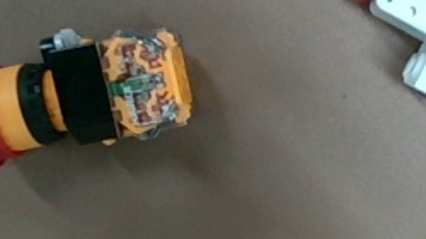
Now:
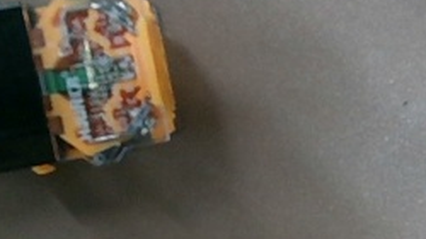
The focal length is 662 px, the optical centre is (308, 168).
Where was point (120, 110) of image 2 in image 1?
[155, 106]
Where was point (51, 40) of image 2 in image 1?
[114, 63]
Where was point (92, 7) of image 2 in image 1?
[138, 43]
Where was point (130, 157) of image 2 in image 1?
[162, 134]
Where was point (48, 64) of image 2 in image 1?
[112, 78]
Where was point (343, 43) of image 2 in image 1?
[302, 56]
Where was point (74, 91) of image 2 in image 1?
[128, 95]
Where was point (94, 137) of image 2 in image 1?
[140, 122]
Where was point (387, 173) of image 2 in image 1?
[333, 142]
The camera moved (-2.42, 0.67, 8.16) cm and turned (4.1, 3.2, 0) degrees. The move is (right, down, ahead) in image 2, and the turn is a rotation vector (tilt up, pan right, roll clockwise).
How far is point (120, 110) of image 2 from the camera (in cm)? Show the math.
Same point in image 1: (155, 106)
Lens distortion: small
With the camera's turn undone = (155, 106) rotated by (-4.1, -3.2, 0) degrees = (116, 153)
Disparity in y = 153 − 110 = 43 px
Pixels from centre = 153 − 168 = -15 px
Depth = (focal length × move down − pixels from centre × move ahead) ÷ disparity = (662 × 0.67 − (-15) × 8.16) ÷ 43 = (443.54 − (-122.4)) ÷ 43 = 565.94 ÷ 43 = 13.2 cm
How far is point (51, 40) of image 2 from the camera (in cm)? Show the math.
Same point in image 1: (114, 63)
Lens distortion: small
With the camera's turn undone = (114, 63) rotated by (-4.1, -3.2, 0) degrees = (75, 110)
Disparity in y = 110 − 40 = 70 px
Pixels from centre = 110 − 168 = -58 px
Depth = (focal length × move down − pixels from centre × move ahead) ÷ disparity = (662 × 0.67 − (-58) × 8.16) ÷ 70 = (443.54 − (-473.28)) ÷ 70 = 916.82 ÷ 70 = 13.1 cm
